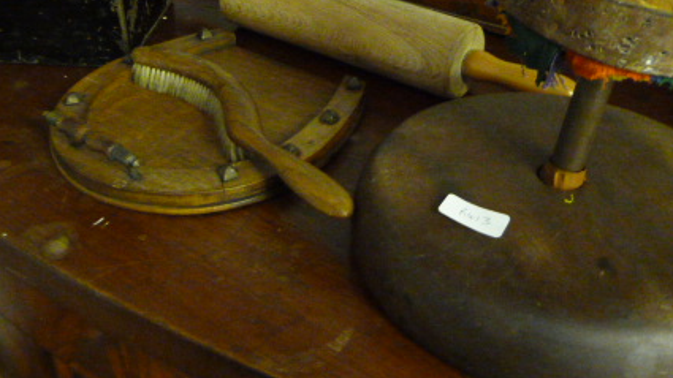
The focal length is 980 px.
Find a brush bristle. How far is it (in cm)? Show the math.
Pixel: (190, 97)
Edge pixels: (135, 64), (243, 151)
Size in the image = sqrt((243 - 135)^2 + (151 - 64)^2) = 139 px
Physical size ≈ 11.9 cm
Distance = focal length * physical size / size in the image = 980 * 11.9 / 139 = 83.9 cm
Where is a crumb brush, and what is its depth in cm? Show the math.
Pixel: (236, 122)
Edge pixels: (141, 48), (350, 214)
Size in the image = sqrt((350 - 141)^2 + (214 - 48)^2) = 267 px
Physical size ≈ 21.5 cm
Distance = focal length * physical size / size in the image = 980 * 21.5 / 267 = 78.9 cm
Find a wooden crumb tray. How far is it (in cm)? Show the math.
Pixel: (184, 138)
Edge pixels: (51, 151), (358, 106)
Size in the image = sqrt((358 - 51)^2 + (151 - 106)^2) = 310 px
Physical size ≈ 25.0 cm
Distance = focal length * physical size / size in the image = 980 * 25.0 / 310 = 79.0 cm
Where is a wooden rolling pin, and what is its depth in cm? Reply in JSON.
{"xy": [361, 29], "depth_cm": 88.1}
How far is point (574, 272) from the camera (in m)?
0.607
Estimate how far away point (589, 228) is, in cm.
63.3
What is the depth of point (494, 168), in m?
0.685
